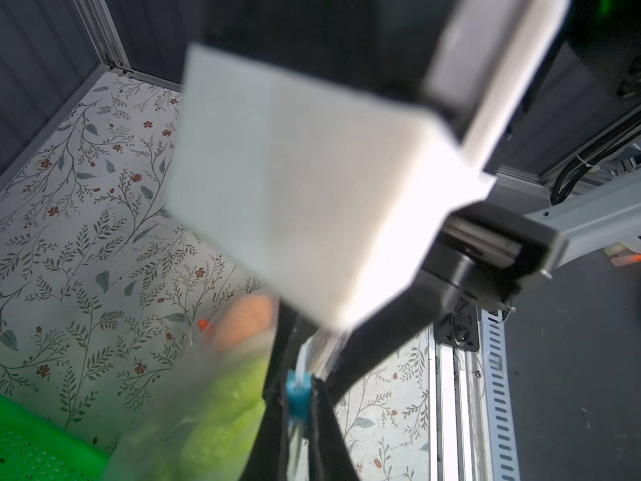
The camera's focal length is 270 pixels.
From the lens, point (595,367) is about 49.7 cm away.
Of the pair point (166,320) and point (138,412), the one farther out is point (166,320).
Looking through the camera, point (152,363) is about 33.8 cm away.
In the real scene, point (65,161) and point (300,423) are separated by 57.3 cm, point to point.
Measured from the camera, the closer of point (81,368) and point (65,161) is point (81,368).
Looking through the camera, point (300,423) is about 8.5 cm away.
